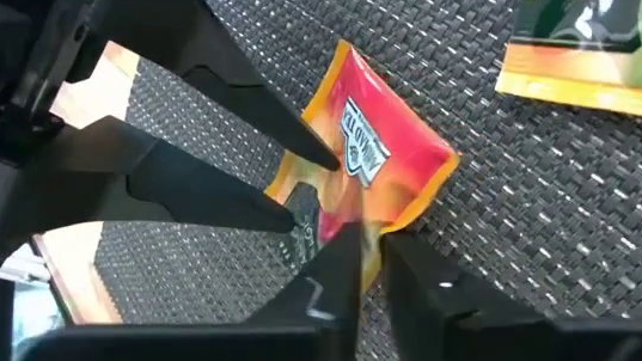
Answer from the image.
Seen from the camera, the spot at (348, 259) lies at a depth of 3 inches.
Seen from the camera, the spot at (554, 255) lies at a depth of 4 inches.
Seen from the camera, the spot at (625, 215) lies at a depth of 3 inches.
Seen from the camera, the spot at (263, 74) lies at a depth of 6 inches.
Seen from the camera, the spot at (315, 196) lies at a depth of 5 inches.
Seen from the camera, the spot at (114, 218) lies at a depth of 4 inches.
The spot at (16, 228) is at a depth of 4 inches.
